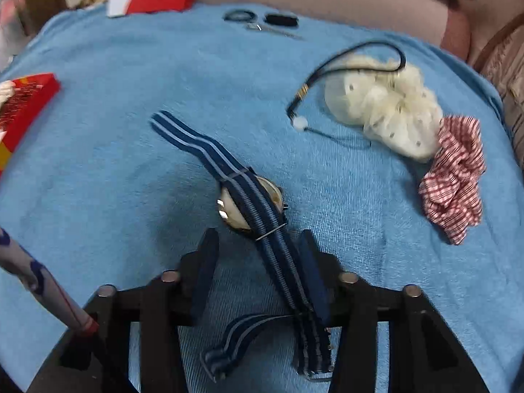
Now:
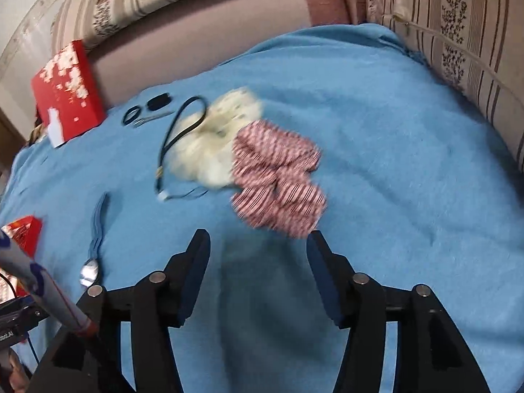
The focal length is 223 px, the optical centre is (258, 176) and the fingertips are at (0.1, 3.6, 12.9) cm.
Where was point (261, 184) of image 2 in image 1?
[460, 179]
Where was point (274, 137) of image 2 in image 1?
[480, 143]
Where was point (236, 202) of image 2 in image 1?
[429, 182]
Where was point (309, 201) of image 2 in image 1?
[476, 214]
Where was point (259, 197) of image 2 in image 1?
[453, 190]
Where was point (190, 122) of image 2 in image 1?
[371, 64]
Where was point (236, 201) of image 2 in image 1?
[430, 182]
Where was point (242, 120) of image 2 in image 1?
[425, 99]
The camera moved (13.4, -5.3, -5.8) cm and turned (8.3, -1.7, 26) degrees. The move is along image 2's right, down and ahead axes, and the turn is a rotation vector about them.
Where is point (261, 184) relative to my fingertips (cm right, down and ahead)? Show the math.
In image 1: (460, 179)
Lens distortion: too large to triangulate
Estimated depth ≈ 16.6 cm
Right of the camera = (x - centre x) * depth / focal length = (261 - 258) * 16.6 / 223 = 0.2 cm
Down from the camera = (y - centre y) * depth / focal length = (184 - 176) * 16.6 / 223 = 0.6 cm
From the fingertips = (right, down, depth) - fingertips = (0.2, 0.6, 16.6) - (0.1, 3.6, 12.9) = (0.1, -3.0, 3.7) cm
Between the fingers? no
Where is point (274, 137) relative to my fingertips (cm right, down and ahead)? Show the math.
In image 1: (480, 143)
Lens distortion: too large to triangulate
Estimated depth ≈ 16.3 cm
Right of the camera = (x - centre x) * depth / focal length = (274 - 258) * 16.3 / 223 = 1.2 cm
Down from the camera = (y - centre y) * depth / focal length = (137 - 176) * 16.3 / 223 = -2.9 cm
From the fingertips = (right, down, depth) - fingertips = (1.2, -2.9, 16.3) - (0.1, 3.6, 12.9) = (1.1, -6.5, 3.4) cm
Between the fingers? no
